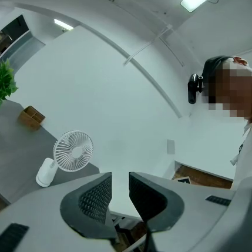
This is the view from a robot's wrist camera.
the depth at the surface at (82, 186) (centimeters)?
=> approx. 6.7cm
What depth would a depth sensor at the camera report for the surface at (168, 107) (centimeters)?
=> approx. 137.5cm
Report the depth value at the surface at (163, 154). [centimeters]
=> approx. 132.3cm
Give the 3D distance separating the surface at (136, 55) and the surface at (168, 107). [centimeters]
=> approx. 92.8cm
